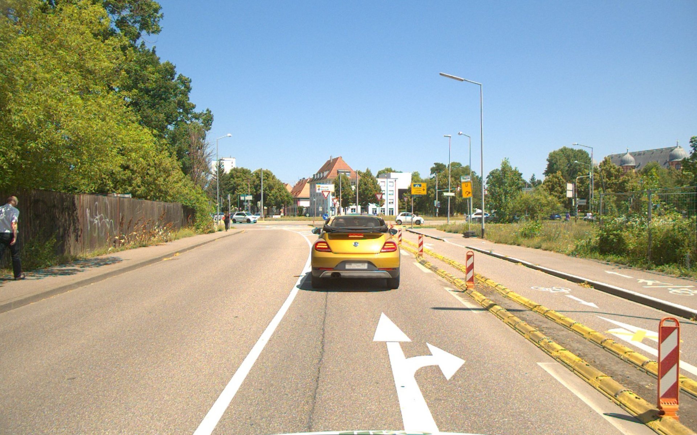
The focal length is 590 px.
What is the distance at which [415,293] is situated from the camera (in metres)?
11.0

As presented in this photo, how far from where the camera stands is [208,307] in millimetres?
9597

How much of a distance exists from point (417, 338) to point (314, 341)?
129cm

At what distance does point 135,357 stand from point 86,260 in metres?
13.4

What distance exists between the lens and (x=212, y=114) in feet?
185

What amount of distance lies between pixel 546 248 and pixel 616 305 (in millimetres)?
13003

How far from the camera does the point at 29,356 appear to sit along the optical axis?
21.1 ft

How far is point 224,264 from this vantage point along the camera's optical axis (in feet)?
58.7

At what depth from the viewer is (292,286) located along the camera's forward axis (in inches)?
483

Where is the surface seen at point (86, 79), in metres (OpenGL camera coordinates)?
(-7.18, 3.45, -15.74)

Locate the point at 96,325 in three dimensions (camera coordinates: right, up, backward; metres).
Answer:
(-3.65, -1.50, -8.27)

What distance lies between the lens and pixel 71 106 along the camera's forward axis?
13418 mm

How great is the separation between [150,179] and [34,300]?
32.4 meters

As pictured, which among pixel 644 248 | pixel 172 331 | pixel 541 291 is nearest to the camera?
pixel 172 331

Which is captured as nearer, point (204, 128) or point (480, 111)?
point (480, 111)

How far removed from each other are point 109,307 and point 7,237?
420 cm

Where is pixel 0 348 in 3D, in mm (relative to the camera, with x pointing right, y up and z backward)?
(-4093, -1482, -6789)

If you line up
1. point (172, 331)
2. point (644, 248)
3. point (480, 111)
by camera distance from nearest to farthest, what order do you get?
point (172, 331), point (644, 248), point (480, 111)

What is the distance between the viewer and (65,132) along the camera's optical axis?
1295 cm

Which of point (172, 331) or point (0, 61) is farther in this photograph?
point (0, 61)

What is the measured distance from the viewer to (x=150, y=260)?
19050 mm

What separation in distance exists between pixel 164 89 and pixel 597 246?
39.5 m

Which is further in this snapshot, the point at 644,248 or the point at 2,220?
the point at 644,248
